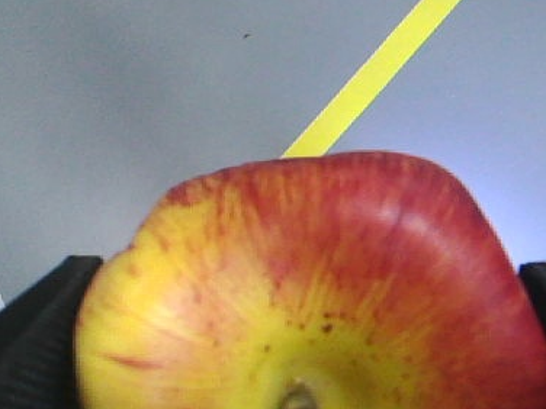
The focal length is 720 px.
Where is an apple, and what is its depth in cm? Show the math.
Location: (311, 329)
Edge pixels: (76, 327), (539, 327)
Size in pixels = 539 - 76 = 463 px
Physical size ≈ 6.5 cm
Depth = focal length · physical size / size in pixels = 720 · 6.5 / 463 = 10.1 cm
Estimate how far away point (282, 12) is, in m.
1.29
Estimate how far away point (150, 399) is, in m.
0.10
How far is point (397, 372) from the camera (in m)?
0.10
